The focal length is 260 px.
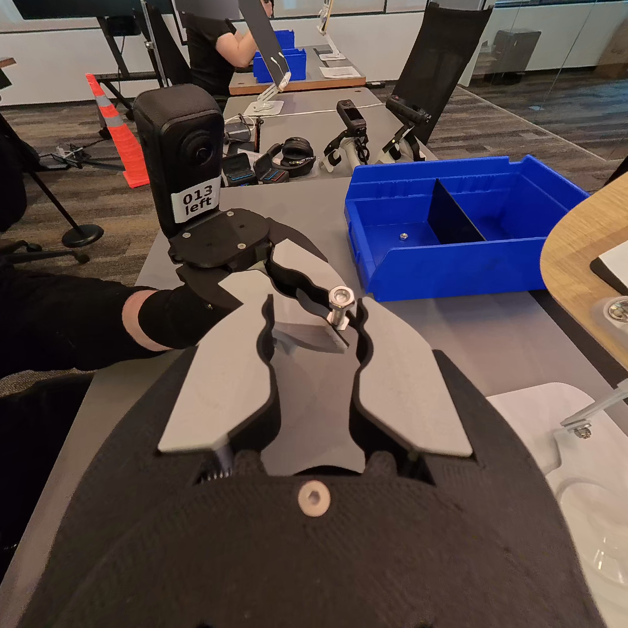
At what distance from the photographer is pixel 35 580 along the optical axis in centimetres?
20.1

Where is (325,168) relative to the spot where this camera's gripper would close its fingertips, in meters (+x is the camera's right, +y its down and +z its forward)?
(0.035, -0.450, 0.686)

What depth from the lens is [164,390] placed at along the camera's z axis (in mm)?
76

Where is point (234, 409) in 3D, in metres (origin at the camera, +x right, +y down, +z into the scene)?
(-0.022, 0.026, 0.071)

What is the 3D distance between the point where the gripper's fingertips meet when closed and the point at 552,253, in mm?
161

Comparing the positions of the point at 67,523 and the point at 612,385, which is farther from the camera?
the point at 612,385

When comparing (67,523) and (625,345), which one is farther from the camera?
(625,345)

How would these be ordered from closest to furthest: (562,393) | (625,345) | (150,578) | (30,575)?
(150,578)
(625,345)
(30,575)
(562,393)

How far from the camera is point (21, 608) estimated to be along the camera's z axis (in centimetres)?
19.2

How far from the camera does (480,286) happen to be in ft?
1.163

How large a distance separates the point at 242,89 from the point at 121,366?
1.684 m

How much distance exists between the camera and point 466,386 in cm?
7.9

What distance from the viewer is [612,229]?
15.5cm

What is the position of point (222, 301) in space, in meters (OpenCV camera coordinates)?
(-0.058, -0.008, 0.166)

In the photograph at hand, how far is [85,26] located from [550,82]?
20.927 ft

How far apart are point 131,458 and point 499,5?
5791 mm

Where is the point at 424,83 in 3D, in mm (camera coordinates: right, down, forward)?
(416, -867, 990)

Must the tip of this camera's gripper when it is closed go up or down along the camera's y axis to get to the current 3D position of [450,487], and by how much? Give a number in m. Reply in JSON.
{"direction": "down", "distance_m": 0.044}

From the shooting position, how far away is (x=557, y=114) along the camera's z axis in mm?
3065

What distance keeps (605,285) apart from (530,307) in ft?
0.795

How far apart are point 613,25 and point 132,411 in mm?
6833

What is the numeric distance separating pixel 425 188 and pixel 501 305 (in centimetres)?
22.6

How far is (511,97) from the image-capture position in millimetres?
3520

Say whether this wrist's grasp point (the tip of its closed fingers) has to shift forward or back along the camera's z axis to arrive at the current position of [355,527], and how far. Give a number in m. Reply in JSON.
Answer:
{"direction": "back", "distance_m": 0.098}

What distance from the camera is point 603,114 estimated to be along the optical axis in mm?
3042

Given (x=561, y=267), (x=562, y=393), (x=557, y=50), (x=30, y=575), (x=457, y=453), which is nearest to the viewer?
(x=457, y=453)

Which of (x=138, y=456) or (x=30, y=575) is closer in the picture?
(x=138, y=456)
